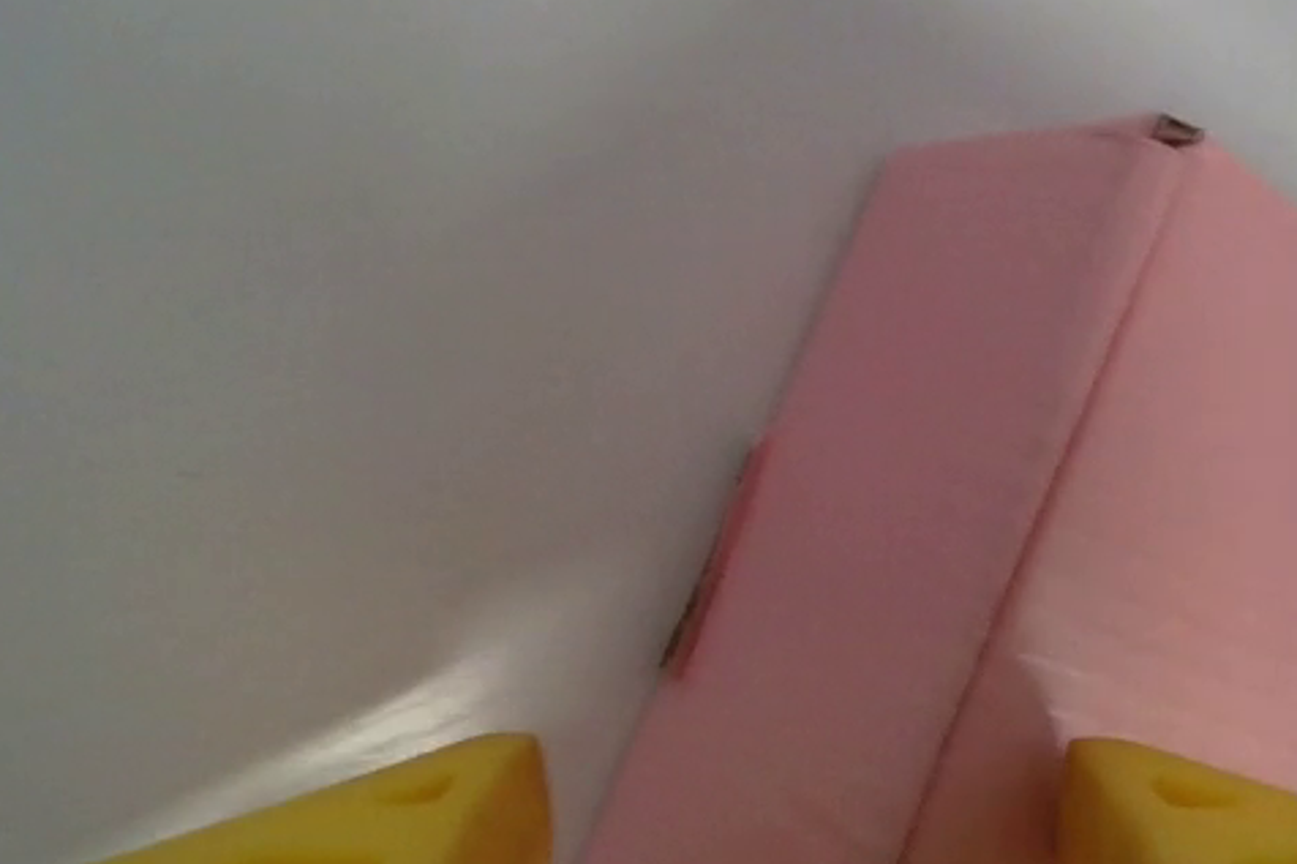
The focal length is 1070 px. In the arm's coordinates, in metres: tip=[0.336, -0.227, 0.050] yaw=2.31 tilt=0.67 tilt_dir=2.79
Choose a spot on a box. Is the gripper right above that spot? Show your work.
Box: pixel (919, 560)
Spot straight below the gripper: (821, 789)
Error right in the image ≈ 0.012 m
Error up in the image ≈ 0.019 m
Image right, in the arm's axes = (cos(yaw), sin(yaw)) = (cos(2.31), sin(2.31)) = (-0.674, 0.739)
Image up, in the arm's axes = (-sin(yaw), cos(yaw)) = (-0.739, -0.674)
Move = error right × image right + error up × image up = 0.012 × (-0.674, 0.739) + 0.019 × (-0.739, -0.674) = (-0.022, -0.004) m
New position = tip + move = (0.336, -0.227) + (-0.022, -0.004) = (0.314, -0.231) m
Distance to move = √((-0.022)² + (-0.004)²) = 0.022 m
Lined up (within 0.02 m)? 0.022 ≥ 0.02, so no
